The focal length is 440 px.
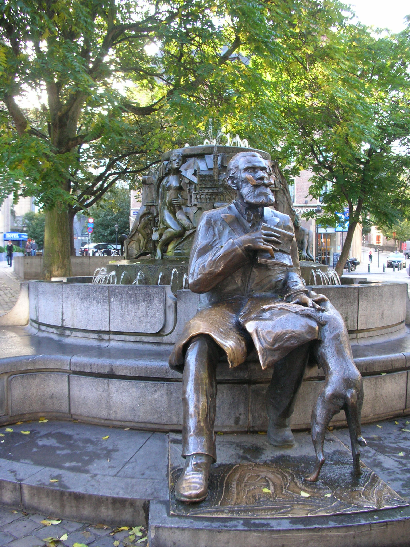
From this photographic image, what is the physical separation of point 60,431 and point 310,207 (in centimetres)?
3425

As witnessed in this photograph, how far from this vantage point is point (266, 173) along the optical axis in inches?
128

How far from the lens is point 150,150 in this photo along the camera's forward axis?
16516 mm

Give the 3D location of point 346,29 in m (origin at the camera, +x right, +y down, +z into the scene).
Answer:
(4.19, -7.24, 13.02)

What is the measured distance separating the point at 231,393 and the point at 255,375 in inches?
9.6

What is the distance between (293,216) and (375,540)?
5536 millimetres

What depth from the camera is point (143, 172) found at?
71.6 ft

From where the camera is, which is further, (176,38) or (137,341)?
(176,38)

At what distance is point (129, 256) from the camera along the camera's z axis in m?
8.54

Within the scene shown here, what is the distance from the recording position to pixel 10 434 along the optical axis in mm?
3643

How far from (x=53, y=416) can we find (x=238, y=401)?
1.72 m

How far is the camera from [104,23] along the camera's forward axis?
13.7 m

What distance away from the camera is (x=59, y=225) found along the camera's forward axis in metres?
13.6

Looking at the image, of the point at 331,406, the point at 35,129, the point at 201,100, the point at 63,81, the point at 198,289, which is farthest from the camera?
the point at 35,129

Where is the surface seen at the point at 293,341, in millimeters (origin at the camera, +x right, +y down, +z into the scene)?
(536, 415, 2672)

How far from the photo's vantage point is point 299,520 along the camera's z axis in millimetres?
2314

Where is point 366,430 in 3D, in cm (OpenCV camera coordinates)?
(137, 133, 373)

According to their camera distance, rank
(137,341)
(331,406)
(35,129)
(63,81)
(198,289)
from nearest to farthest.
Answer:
(331,406) < (198,289) < (137,341) < (63,81) < (35,129)

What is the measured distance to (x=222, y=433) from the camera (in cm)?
351

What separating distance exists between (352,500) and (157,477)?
1220 millimetres

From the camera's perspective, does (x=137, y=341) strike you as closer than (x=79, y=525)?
No

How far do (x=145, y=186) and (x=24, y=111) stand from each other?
1153 centimetres

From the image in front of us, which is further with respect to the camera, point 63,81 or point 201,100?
point 201,100
